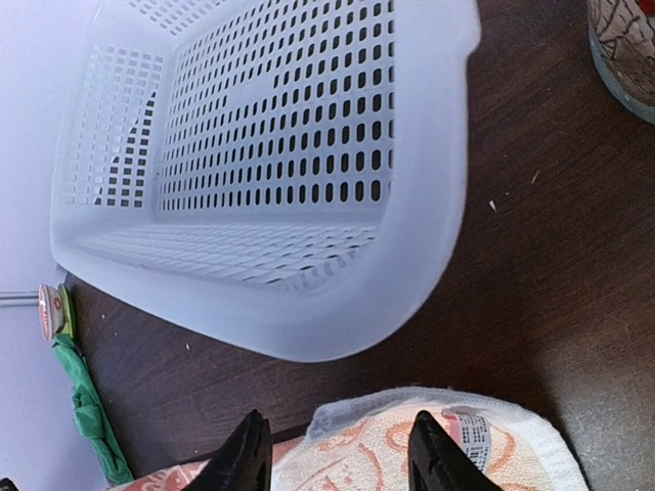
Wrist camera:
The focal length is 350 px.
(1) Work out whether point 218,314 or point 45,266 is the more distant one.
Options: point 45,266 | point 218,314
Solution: point 45,266
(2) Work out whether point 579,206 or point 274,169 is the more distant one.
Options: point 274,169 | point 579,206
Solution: point 274,169
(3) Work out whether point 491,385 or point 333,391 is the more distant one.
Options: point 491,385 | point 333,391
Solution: point 333,391
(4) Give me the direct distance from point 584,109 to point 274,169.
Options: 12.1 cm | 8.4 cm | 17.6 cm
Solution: 17.6 cm
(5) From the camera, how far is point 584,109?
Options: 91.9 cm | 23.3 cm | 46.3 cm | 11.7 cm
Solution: 11.7 cm
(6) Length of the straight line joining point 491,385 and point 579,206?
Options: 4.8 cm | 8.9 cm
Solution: 8.9 cm
